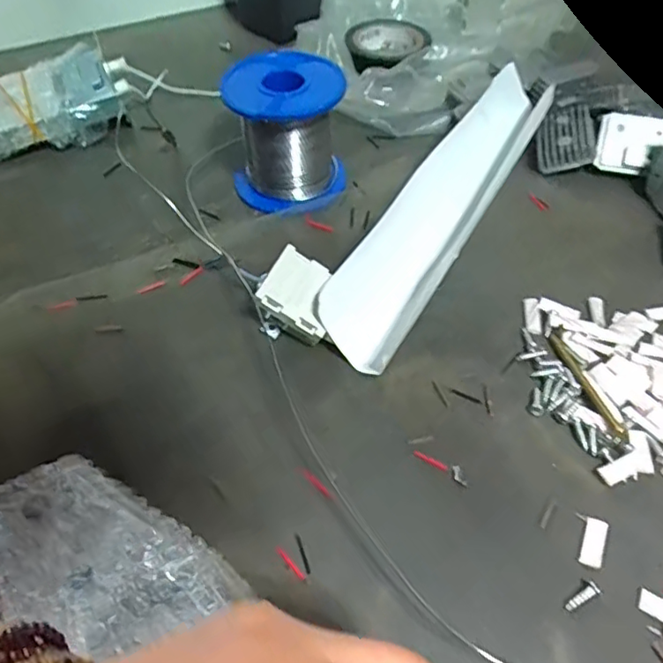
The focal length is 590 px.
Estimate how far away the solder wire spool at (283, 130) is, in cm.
33.2
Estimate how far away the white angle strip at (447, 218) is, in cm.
31.5
